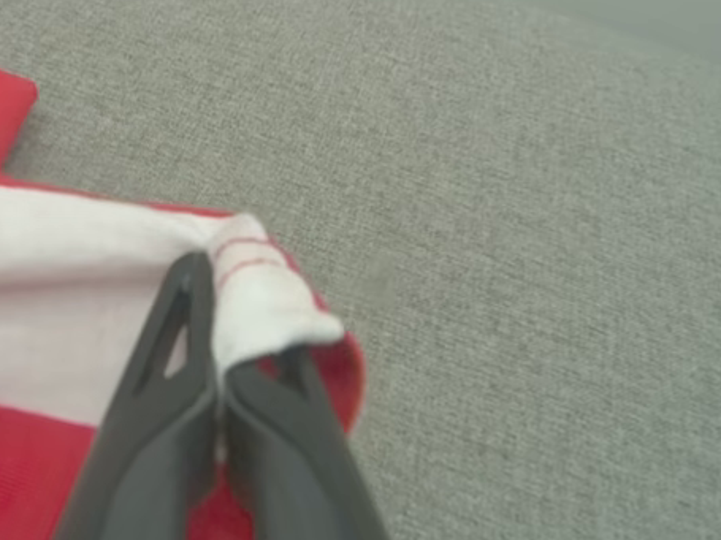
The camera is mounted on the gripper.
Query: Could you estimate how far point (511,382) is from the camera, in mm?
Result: 189 millimetres
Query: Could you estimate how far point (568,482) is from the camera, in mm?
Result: 179 millimetres
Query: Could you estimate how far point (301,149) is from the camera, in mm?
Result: 214 millimetres
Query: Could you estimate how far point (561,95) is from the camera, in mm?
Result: 272 millimetres
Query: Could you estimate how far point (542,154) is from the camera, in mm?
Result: 246 millimetres
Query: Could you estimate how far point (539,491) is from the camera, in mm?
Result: 175 millimetres
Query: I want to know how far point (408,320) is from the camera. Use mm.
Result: 190 millimetres
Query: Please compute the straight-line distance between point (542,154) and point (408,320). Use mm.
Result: 84 millimetres
